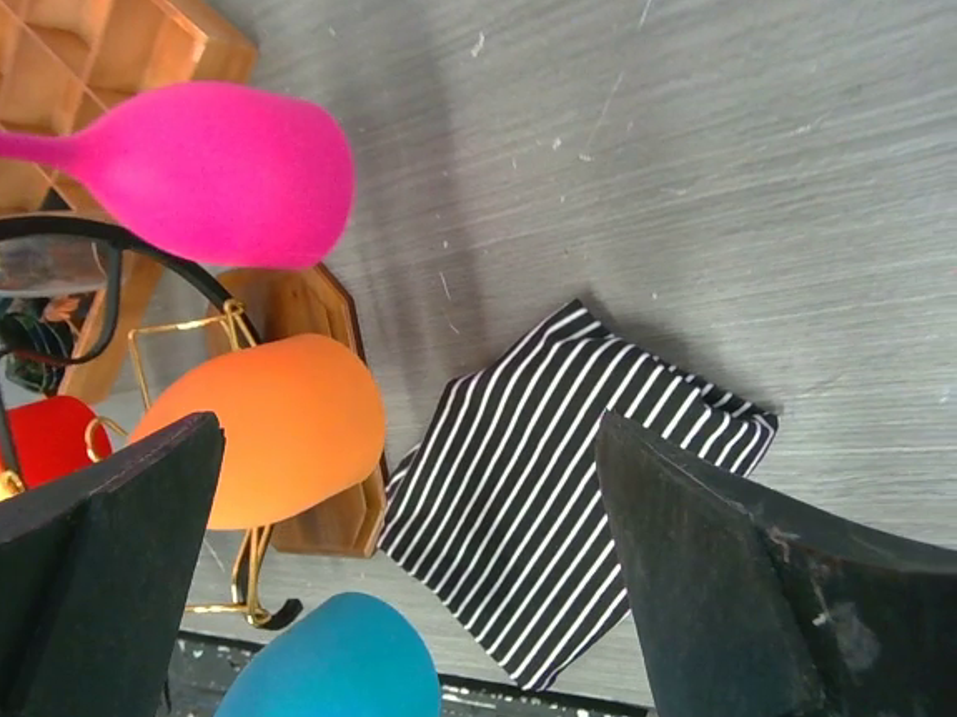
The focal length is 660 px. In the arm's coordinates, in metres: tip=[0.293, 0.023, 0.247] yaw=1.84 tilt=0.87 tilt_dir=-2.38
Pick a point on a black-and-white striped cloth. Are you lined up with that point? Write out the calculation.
Black-and-white striped cloth: pixel (496, 513)
Where the gripper would land, going straight down: (611, 336)
Error right in the image ≈ -0.060 m
Error up in the image ≈ -0.106 m
Image right, in the arm's axes = (cos(yaw), sin(yaw)) = (cos(1.84), sin(1.84)) = (-0.266, 0.964)
Image up, in the arm's axes = (-sin(yaw), cos(yaw)) = (-0.964, -0.266)
Move = error right × image right + error up × image up = -0.060 × (-0.266, 0.964) + (-0.106) × (-0.964, -0.266) = (0.118, -0.030) m
Target = tip + move = (0.293, 0.023) + (0.118, -0.030) = (0.411, -0.007) m
Distance to move = √(0.118² + (-0.030)²) = 0.122 m
Lined up (within 0.02 m)? 0.122 ≥ 0.02, so no
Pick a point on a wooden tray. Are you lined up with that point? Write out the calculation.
Wooden tray: pixel (288, 301)
Where the gripper would land, going straight down: (611, 336)
Error right in the image ≈ -0.222 m
Error up in the image ≈ 0.010 m
Image right, in the arm's axes = (cos(yaw), sin(yaw)) = (cos(1.84), sin(1.84)) = (-0.266, 0.964)
Image up, in the arm's axes = (-sin(yaw), cos(yaw)) = (-0.964, -0.266)
Move = error right × image right + error up × image up = -0.222 × (-0.266, 0.964) + 0.010 × (-0.964, -0.266) = (0.049, -0.217) m
Target = tip + move = (0.293, 0.023) + (0.049, -0.217) = (0.342, -0.194) m
Distance to move = √(0.049² + (-0.217)²) = 0.222 m
Lined up (within 0.02 m)? 0.222 ≥ 0.02, so no
